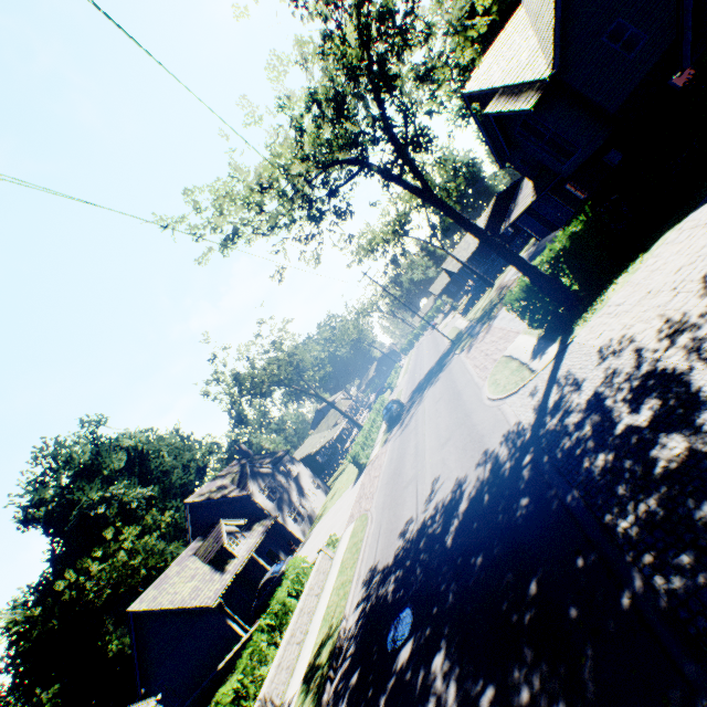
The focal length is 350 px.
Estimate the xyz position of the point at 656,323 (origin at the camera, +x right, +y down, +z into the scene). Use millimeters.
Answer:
(7526, -754, 8773)

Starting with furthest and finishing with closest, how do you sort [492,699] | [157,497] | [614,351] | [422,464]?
[157,497] → [422,464] → [614,351] → [492,699]

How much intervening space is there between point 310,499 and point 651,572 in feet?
124

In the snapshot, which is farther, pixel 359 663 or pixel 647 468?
pixel 359 663

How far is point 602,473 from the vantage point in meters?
6.83

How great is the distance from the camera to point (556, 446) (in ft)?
28.7

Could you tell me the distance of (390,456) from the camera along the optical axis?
2534 cm

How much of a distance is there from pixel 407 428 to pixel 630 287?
1853 centimetres

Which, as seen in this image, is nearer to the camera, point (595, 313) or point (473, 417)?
point (595, 313)

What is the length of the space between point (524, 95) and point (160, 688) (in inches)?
1754

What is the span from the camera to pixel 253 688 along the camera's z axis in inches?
527

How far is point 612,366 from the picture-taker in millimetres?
9102

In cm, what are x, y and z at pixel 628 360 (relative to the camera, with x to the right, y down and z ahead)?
(676, 18, 871)

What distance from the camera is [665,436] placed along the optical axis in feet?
20.2

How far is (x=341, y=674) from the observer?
33.6ft

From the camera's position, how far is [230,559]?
92.0 ft

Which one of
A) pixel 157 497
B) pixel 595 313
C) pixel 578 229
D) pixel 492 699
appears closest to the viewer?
pixel 492 699

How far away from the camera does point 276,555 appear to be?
104 feet

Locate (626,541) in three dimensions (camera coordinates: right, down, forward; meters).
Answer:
(4.22, 2.91, 5.46)

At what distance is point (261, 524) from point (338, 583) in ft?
63.6

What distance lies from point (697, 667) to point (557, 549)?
276 centimetres

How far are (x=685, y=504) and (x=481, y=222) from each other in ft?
170
